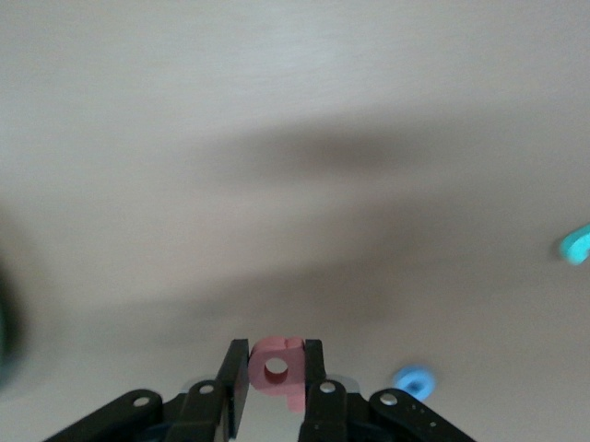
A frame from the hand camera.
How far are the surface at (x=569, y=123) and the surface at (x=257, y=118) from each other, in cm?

17.0

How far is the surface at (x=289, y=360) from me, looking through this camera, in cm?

15.4

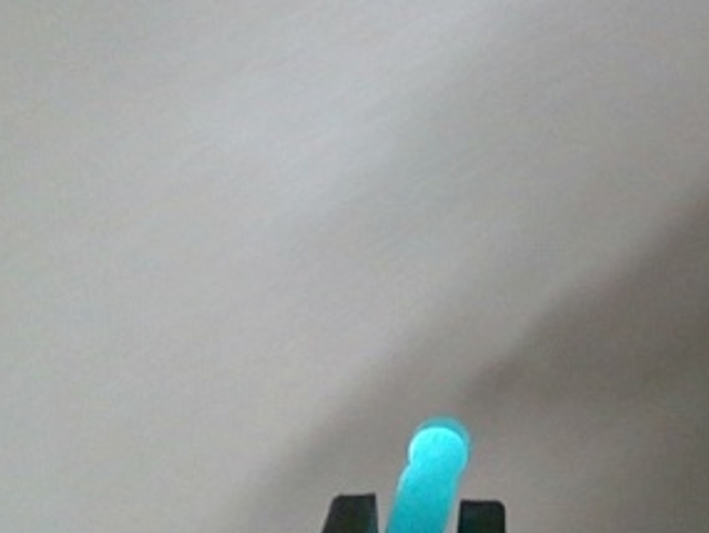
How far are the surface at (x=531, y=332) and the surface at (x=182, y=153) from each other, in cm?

9.7

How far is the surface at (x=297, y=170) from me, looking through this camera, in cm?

24.1

